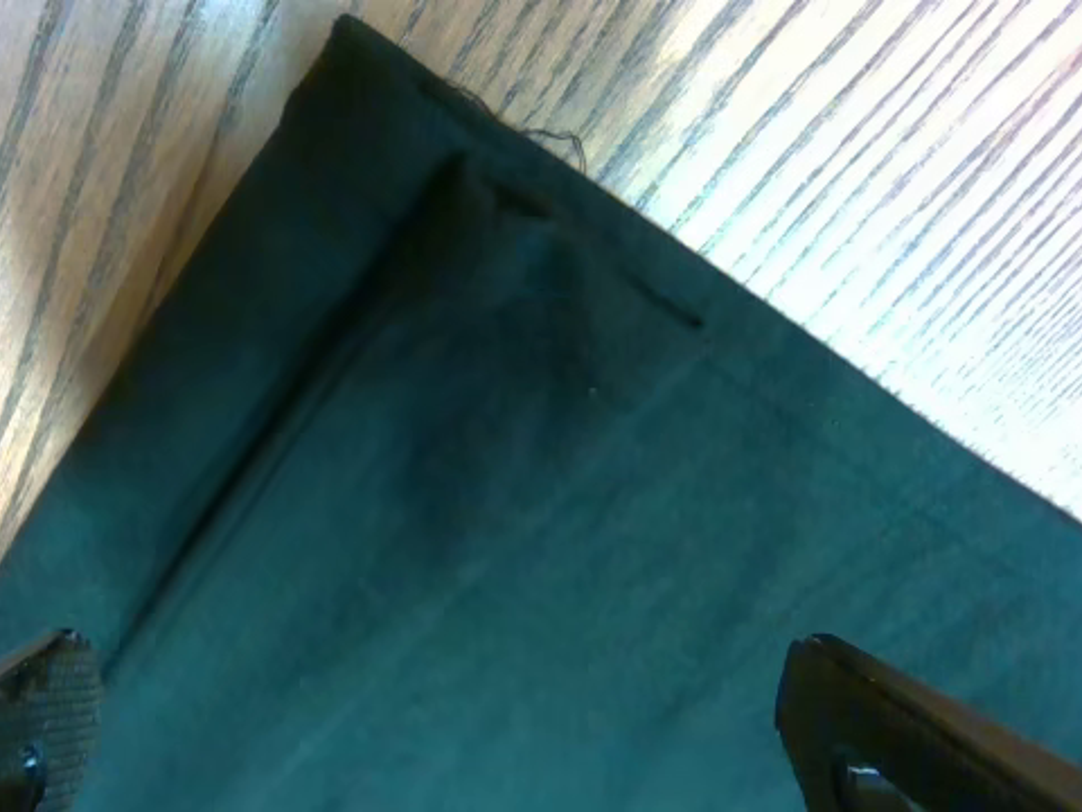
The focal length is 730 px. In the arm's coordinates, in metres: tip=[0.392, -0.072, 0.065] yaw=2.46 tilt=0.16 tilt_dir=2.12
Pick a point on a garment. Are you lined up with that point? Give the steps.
Garment: pixel (476, 488)
Going straight down, the gripper lands at: (391, 415)
Error right in the picture ~ 0.019 m
Error up in the picture ~ -0.020 m
Picture right, in the arm's axes = (cos(yaw), sin(yaw)) = (cos(2.46), sin(2.46)) = (-0.777, 0.630)
Picture up, in the arm's axes = (-sin(yaw), cos(yaw)) = (-0.630, -0.777)
Move = error right * picture right + error up * picture up = 0.019 * (-0.777, 0.630) + (-0.020) * (-0.630, -0.777) = (-0.002, 0.028) m
Target = tip + move = (0.392, -0.072) + (-0.002, 0.028) = (0.390, -0.044) m
Length of the move = sqrt((-0.002)**2 + 0.028**2) = 0.028 m
Lined up (within 0.02 m)? 0.028 >= 0.02, so no
